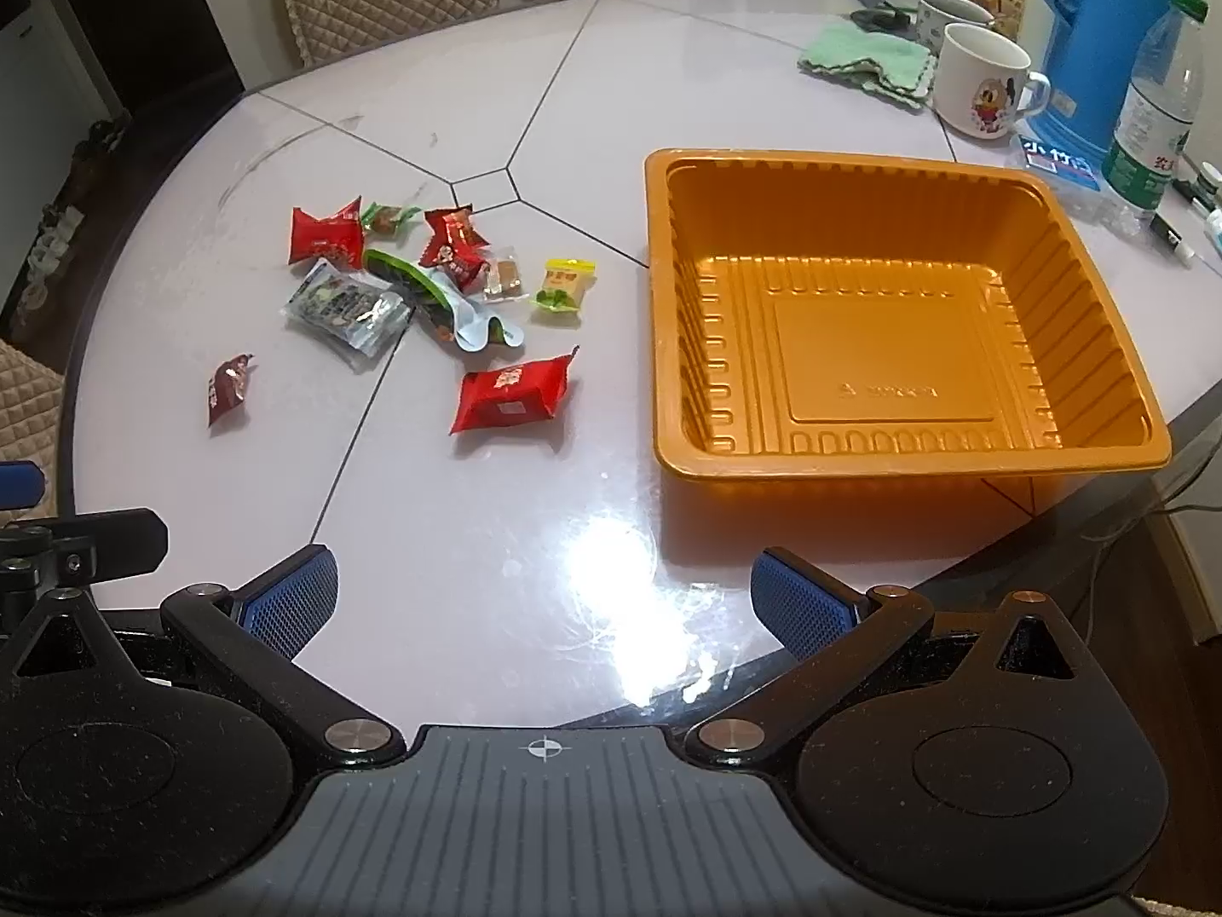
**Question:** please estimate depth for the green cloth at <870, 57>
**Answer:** around 46.5 centimetres

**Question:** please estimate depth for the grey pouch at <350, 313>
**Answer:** around 37.2 centimetres

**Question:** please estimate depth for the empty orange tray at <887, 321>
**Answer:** around 34.2 centimetres

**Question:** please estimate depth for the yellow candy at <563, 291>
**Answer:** around 37.1 centimetres

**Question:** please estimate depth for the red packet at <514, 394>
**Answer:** around 31.4 centimetres

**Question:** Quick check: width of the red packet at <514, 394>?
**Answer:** around 3.0 centimetres

